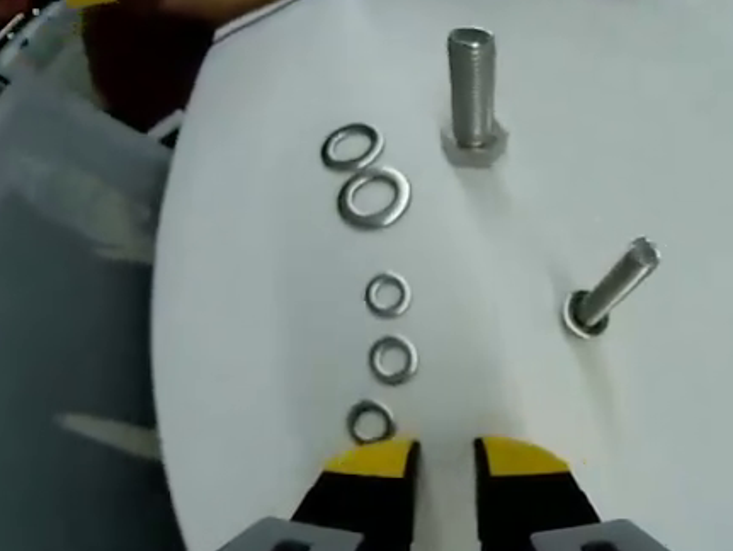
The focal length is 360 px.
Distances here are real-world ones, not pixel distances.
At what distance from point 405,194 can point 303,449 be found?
122 mm

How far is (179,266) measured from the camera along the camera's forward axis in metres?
0.19

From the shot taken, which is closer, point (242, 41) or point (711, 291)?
point (711, 291)

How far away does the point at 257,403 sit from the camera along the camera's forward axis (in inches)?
5.71

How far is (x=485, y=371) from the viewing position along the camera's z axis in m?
0.13

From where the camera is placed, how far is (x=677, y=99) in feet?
0.50

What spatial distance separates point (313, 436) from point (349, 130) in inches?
6.31

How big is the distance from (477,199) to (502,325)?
0.06m

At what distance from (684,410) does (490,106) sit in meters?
0.15

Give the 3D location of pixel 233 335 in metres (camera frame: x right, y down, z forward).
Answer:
(-0.064, 0.028, 0.162)

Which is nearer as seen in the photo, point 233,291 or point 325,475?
point 325,475

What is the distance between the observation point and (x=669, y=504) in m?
0.08

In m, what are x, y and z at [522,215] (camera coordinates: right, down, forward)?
(0.069, -0.027, 0.148)

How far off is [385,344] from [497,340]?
0.04 meters

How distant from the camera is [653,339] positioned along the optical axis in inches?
4.33

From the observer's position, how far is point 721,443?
0.265 ft

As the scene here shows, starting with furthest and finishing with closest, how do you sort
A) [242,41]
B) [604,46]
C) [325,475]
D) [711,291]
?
1. [242,41]
2. [604,46]
3. [711,291]
4. [325,475]

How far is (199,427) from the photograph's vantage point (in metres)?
0.15

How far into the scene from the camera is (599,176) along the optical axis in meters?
0.15

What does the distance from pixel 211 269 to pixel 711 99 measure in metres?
0.35

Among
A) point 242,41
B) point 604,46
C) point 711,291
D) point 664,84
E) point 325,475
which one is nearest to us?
point 325,475

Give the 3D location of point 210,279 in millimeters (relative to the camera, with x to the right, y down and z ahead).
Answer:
(-84, 2, 180)

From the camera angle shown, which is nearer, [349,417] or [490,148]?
[349,417]
